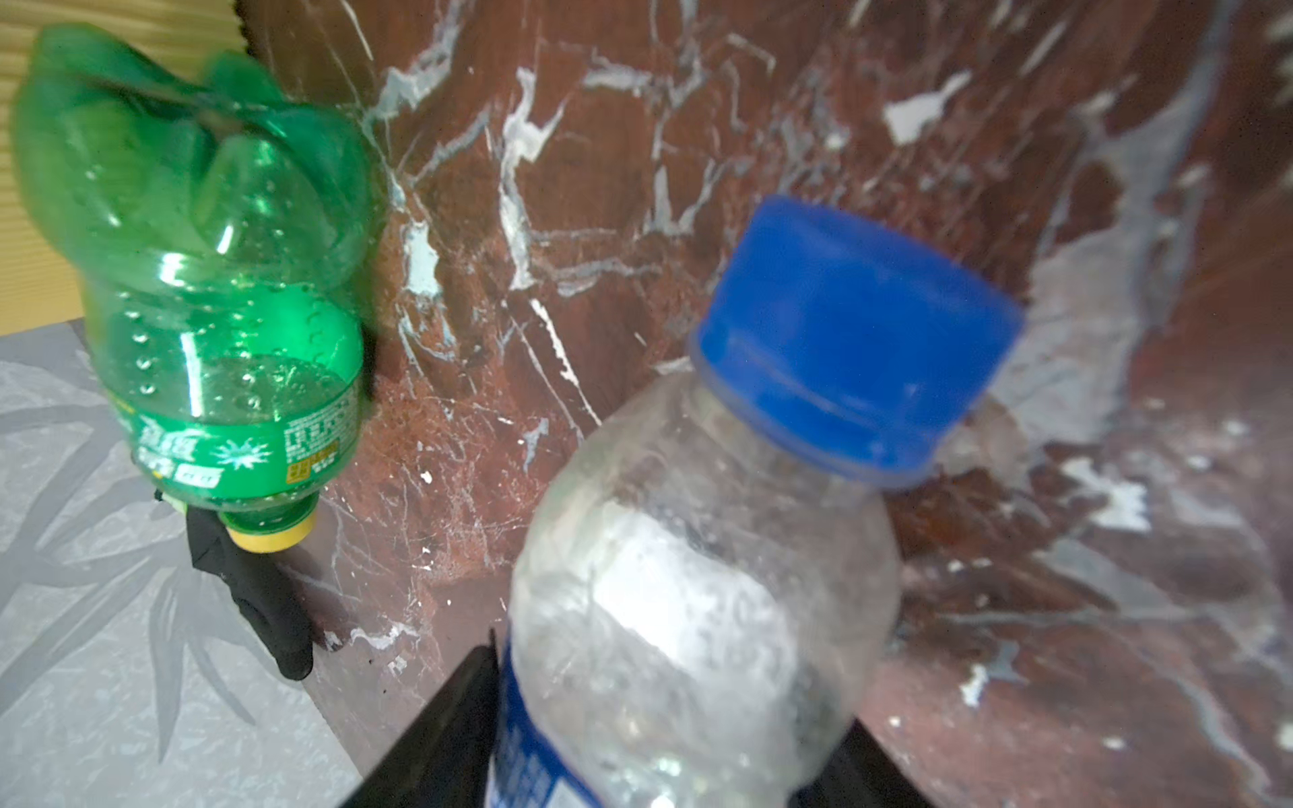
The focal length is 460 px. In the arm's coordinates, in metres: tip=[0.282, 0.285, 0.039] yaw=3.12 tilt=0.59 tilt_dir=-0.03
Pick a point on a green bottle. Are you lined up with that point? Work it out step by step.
Green bottle: pixel (199, 194)
Spot straight below the gripper: (624, 668)
Offset right in the picture ~ -0.093 m
Offset up in the picture ~ 0.082 m
Picture right, in the arm's axes = (cos(yaw), sin(yaw)) = (cos(3.12), sin(3.12)) = (-1.000, 0.022)
Picture up, in the arm's axes = (-sin(yaw), cos(yaw)) = (-0.022, -1.000)
Move = offset right * picture right + offset up * picture up = -0.093 * (-1.000, 0.022) + 0.082 * (-0.022, -1.000) = (0.091, -0.084) m
Target = tip + move = (0.282, 0.285) + (0.091, -0.084) = (0.373, 0.201) m
Distance to move = sqrt(0.091**2 + (-0.084)**2) = 0.124 m
Lined up (within 0.02 m)? 0.124 >= 0.02, so no
